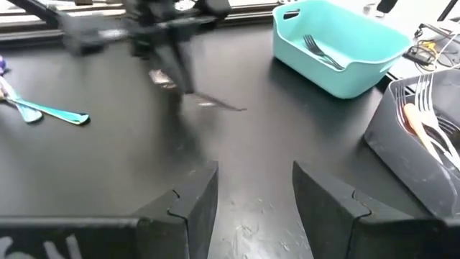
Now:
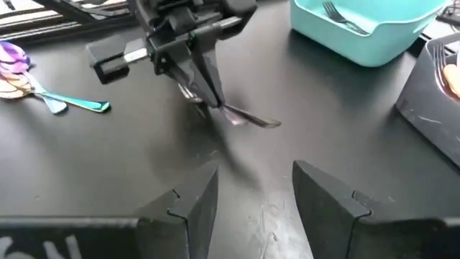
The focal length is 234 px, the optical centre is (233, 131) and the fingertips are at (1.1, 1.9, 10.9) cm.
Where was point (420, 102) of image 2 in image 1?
[384, 134]
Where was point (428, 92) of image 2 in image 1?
[391, 126]
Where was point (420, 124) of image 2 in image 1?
[384, 155]
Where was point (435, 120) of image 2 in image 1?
[397, 152]
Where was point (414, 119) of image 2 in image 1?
[379, 150]
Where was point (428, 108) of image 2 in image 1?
[391, 140]
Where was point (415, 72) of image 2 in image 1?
[381, 106]
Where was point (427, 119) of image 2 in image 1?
[389, 151]
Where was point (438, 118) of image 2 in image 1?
[398, 150]
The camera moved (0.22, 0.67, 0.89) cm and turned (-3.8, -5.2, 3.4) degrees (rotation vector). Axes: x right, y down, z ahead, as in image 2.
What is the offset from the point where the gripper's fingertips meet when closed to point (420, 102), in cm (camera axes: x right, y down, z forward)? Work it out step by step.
Same point in image 1: (384, 134)
Lens distortion: small
Without the rotation = (384, 134) rotated by (3.8, 5.2, -3.4) degrees = (416, 108)
Parallax in y = 108 - 102 = 6 px, too small to triangulate
Depth by eye ≈ 26.0 cm
Right of the camera ≈ 21.0 cm
Down from the camera ≈ -3.2 cm
From the fingertips = (right, down, depth) - fingertips = (21.0, -3.2, 26.0) - (1.1, 1.9, 10.9) = (19.9, -5.1, 15.1) cm
Between the fingers? no
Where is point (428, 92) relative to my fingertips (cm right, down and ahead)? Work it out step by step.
Same point in image 1: (391, 126)
Lens distortion: small
Without the rotation = (391, 126) rotated by (3.8, 5.2, -3.4) degrees = (424, 99)
Parallax in y = 99 - 92 = 7 px, too small to triangulate
Depth by eye ≈ 24.8 cm
Right of the camera ≈ 20.9 cm
Down from the camera ≈ -4.2 cm
From the fingertips = (right, down, depth) - fingertips = (20.9, -4.2, 24.8) - (1.1, 1.9, 10.9) = (19.8, -6.1, 13.9) cm
Between the fingers? no
